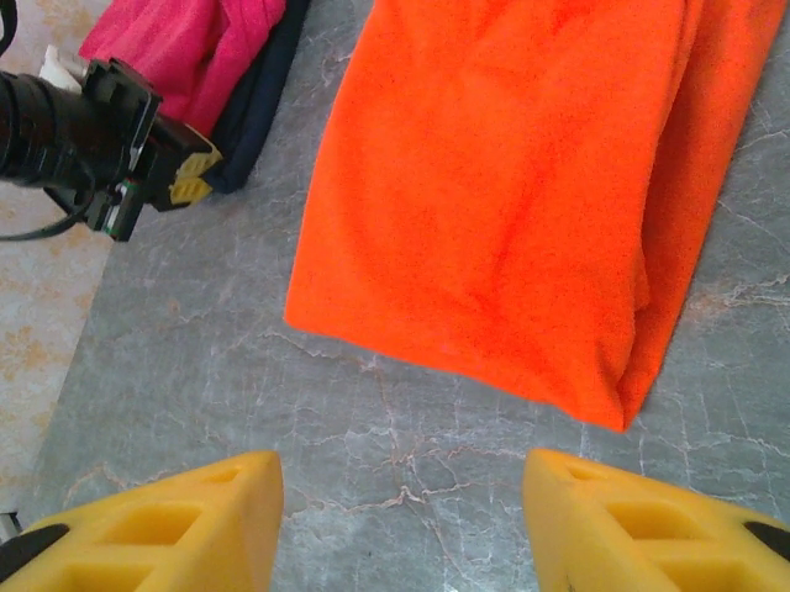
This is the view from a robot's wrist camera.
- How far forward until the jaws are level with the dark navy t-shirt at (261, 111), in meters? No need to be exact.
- 0.32 meters
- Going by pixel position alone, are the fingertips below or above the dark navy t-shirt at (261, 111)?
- below
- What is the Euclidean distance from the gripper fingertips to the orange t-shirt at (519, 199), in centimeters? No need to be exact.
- 13 centimeters
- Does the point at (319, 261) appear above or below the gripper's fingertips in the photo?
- above
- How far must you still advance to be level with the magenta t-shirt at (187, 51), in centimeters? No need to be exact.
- 33 centimeters
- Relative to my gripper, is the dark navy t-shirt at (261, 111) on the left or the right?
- left
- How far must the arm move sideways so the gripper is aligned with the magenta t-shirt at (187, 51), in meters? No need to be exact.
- 0.16 meters to the left
